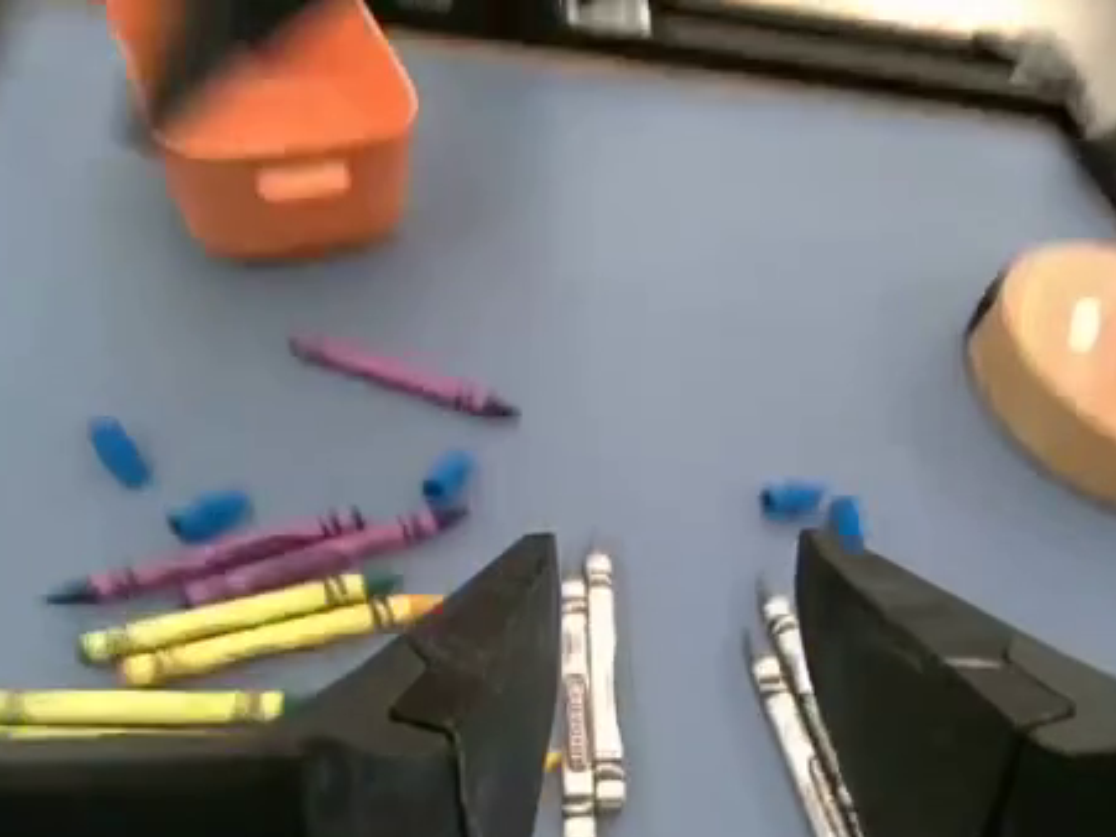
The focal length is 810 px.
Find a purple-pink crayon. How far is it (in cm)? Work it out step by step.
Position in the image: (340, 357)
Edges: (289, 341), (518, 413)
Size in the image = sqrt((518 - 289)^2 + (413 - 341)^2) = 240 px
Actual size: about 9.4 cm
Distance from the camera = focal length * actual size / size in the image = 810 * 9.4 / 240 = 31.7 cm
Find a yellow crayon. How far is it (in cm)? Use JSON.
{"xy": [196, 657], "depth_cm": 23.0}
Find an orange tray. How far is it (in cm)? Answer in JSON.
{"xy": [285, 149], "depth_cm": 29.3}
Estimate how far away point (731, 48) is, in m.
0.495
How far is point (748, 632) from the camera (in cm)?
26.8
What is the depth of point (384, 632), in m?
0.249
